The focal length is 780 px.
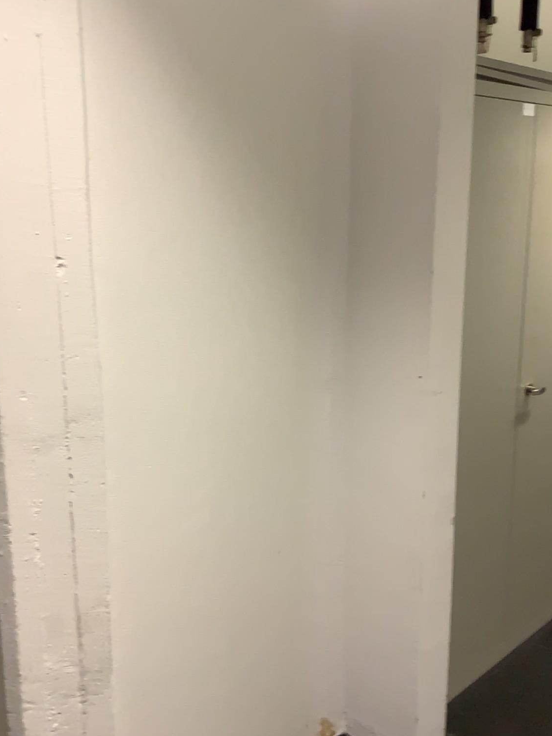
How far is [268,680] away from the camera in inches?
86.9

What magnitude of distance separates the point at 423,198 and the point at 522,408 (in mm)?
1049

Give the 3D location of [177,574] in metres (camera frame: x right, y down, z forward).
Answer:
(-0.24, 0.49, 1.87)

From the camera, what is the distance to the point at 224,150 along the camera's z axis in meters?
1.78

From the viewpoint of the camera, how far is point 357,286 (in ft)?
6.84

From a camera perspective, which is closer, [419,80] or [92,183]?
[92,183]

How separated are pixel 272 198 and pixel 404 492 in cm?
86

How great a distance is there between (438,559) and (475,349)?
64cm

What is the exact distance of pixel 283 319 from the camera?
202 cm

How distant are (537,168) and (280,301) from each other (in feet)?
3.57

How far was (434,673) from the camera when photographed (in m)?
2.25

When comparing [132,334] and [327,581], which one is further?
[327,581]

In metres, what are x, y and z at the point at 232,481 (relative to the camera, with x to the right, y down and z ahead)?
(-0.11, 0.29, 1.97)

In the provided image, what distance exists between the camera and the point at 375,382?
211 cm

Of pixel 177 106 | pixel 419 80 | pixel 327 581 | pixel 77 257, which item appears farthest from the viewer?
pixel 327 581

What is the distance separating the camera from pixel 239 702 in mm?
2124

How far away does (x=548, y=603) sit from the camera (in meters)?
3.09

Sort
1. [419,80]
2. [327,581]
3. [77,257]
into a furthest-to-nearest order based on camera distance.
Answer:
1. [327,581]
2. [419,80]
3. [77,257]

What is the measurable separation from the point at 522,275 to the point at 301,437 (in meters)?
0.94

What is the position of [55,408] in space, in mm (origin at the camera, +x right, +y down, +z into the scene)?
(-434, 79, 1526)

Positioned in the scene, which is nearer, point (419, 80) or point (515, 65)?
point (419, 80)

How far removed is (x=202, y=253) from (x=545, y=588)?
206cm

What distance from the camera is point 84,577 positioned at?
164 centimetres
